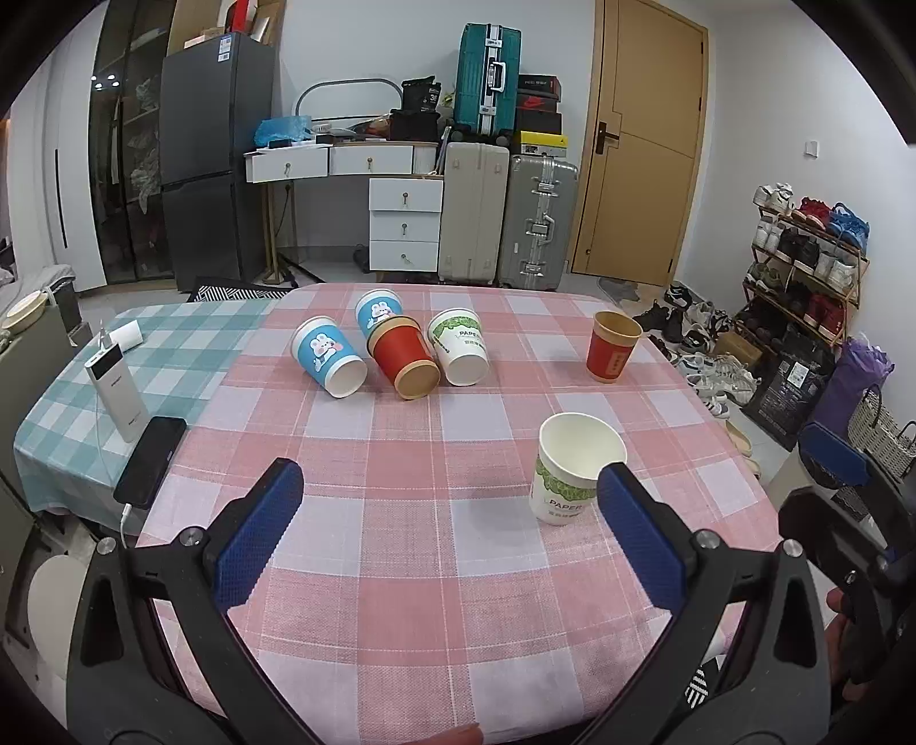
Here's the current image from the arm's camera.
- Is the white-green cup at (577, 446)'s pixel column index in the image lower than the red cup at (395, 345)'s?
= no
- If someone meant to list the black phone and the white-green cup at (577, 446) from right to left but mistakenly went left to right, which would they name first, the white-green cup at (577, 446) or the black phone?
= the black phone
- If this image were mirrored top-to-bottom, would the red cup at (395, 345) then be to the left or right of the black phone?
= right
